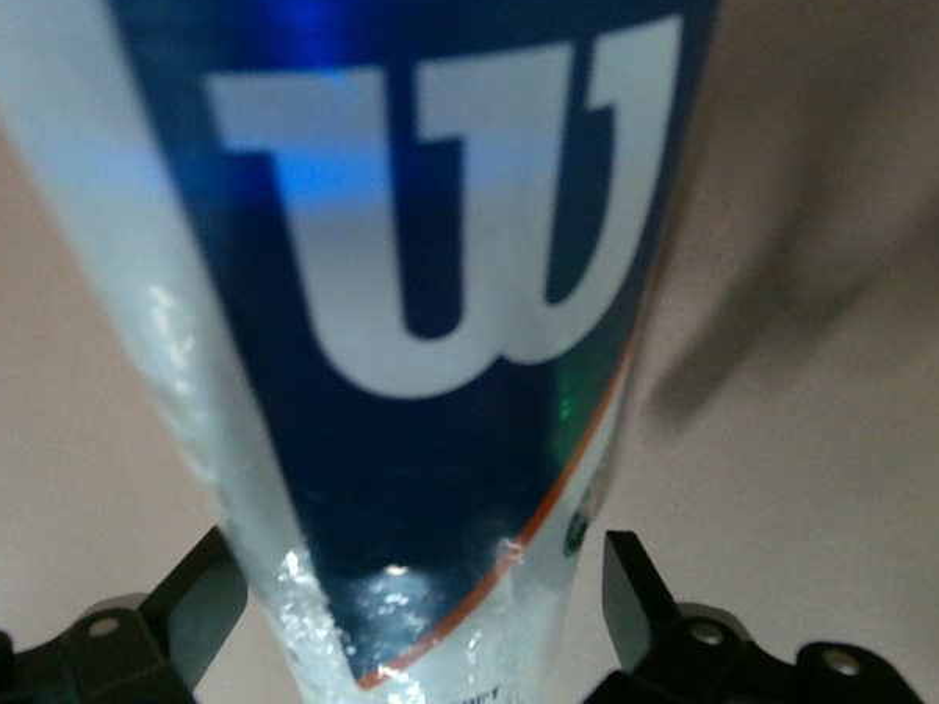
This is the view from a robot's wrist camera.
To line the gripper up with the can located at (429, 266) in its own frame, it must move 79 millimeters up.
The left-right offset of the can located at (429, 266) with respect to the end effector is 4 millimeters to the right.
